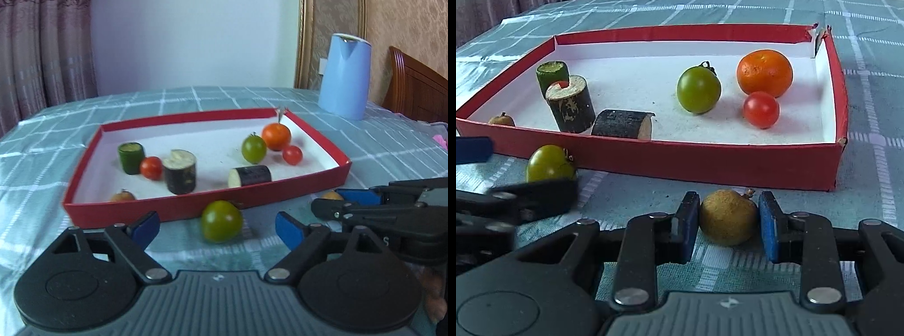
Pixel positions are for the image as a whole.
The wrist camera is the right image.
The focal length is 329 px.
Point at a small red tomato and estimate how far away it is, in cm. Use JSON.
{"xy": [761, 108], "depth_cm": 22.6}
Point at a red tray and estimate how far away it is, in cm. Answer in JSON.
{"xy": [653, 156], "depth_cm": 18.2}
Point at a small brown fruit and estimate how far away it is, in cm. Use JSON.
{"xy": [727, 217], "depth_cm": 12.7}
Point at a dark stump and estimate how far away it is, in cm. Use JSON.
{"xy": [570, 102], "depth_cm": 22.5}
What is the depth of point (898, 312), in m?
0.05
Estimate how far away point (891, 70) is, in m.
0.31
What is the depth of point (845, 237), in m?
0.09
